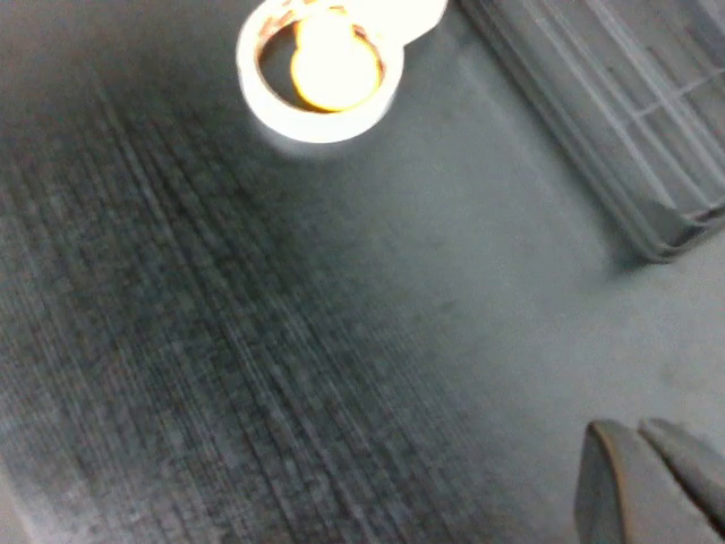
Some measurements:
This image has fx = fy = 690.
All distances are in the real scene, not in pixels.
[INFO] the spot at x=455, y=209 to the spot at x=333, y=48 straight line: 4.6 inches
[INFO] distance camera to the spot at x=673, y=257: 16.4 inches
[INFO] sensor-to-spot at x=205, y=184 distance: 15.7 inches
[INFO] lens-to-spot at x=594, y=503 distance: 4.3 inches
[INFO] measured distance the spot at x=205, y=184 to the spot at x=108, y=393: 5.1 inches
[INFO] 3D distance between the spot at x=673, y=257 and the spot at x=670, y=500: 14.3 inches
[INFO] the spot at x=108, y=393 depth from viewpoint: 14.1 inches
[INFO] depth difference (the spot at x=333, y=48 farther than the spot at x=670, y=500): 12.0 inches
